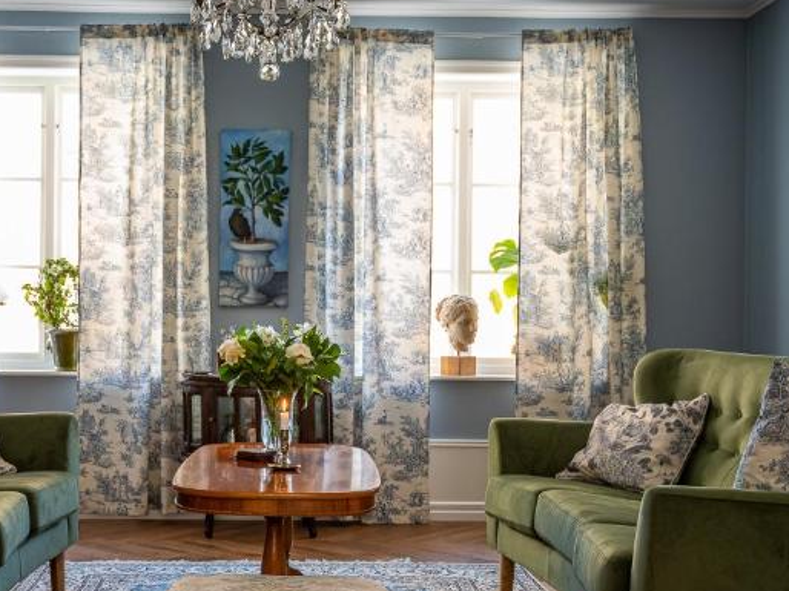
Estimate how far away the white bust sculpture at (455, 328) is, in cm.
554.3
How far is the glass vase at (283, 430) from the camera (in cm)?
328.9
